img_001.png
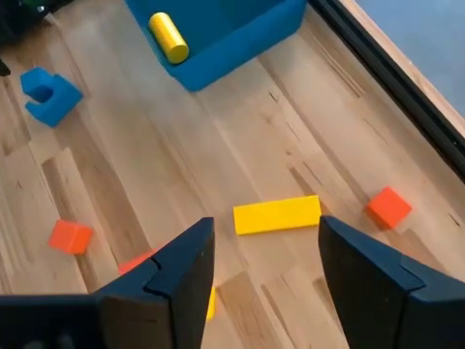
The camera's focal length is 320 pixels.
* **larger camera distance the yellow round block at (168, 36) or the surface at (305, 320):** the yellow round block at (168, 36)
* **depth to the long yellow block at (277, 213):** 32.6 centimetres
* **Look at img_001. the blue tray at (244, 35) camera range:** 34.2 centimetres
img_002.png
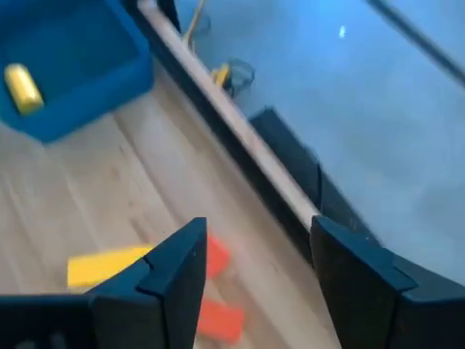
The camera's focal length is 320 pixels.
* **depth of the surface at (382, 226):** 125.5 centimetres
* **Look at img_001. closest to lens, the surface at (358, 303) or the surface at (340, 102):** the surface at (358, 303)
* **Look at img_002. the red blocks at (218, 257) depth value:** 32.0 centimetres
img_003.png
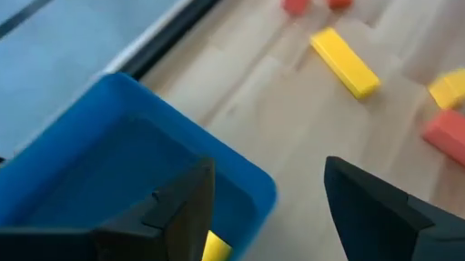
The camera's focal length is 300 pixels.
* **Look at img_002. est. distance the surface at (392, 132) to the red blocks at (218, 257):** 133.5 centimetres
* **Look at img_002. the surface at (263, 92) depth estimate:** 148.7 centimetres
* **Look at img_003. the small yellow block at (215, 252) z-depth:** 24.1 centimetres
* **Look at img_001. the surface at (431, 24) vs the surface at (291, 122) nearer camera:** the surface at (291, 122)
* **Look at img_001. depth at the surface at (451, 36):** 124.8 centimetres
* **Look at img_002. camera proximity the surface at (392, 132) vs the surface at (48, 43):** the surface at (48, 43)
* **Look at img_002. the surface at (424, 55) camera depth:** 155.2 centimetres
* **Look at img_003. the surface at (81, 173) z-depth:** 29.8 centimetres
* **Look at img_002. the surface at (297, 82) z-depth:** 150.3 centimetres
